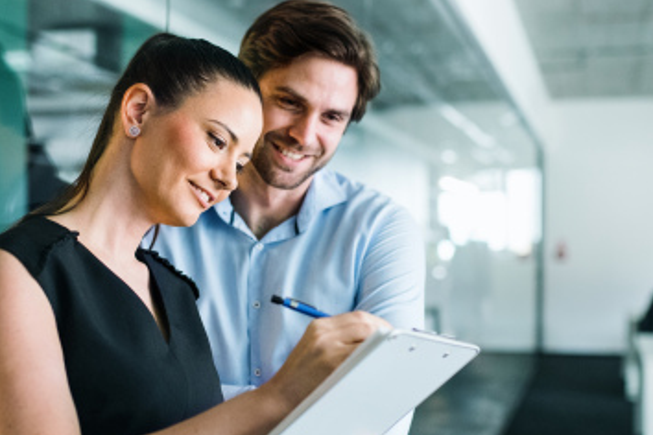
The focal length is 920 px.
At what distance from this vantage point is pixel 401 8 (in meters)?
4.33

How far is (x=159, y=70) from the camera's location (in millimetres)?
1043

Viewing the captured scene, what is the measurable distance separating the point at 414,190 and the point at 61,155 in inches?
115

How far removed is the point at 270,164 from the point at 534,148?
10778 mm

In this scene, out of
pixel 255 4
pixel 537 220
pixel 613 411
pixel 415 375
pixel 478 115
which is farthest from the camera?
pixel 537 220

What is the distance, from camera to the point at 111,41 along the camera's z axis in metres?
1.81

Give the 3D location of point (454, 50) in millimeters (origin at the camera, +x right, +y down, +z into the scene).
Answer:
(777, -1015, 5738)

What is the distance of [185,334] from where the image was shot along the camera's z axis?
1073 mm

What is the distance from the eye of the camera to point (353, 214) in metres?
1.48

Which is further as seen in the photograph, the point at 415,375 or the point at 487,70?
the point at 487,70

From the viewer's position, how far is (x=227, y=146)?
105 cm

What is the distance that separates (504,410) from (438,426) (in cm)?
329

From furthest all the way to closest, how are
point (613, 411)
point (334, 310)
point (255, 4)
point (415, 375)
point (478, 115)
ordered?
point (613, 411) → point (478, 115) → point (255, 4) → point (334, 310) → point (415, 375)

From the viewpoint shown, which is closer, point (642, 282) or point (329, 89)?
point (329, 89)

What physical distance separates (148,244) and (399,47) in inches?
122

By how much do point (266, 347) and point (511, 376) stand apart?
299 inches

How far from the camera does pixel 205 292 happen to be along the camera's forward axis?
1.44 meters

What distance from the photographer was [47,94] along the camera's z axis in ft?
5.14

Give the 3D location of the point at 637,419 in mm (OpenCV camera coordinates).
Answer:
(2526, 1648, 7623)

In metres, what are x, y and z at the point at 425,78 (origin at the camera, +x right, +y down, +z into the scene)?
(0.52, -0.73, 4.96)

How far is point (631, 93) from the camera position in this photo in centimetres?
1319

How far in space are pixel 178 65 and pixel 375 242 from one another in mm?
519

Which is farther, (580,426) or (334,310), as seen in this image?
(580,426)
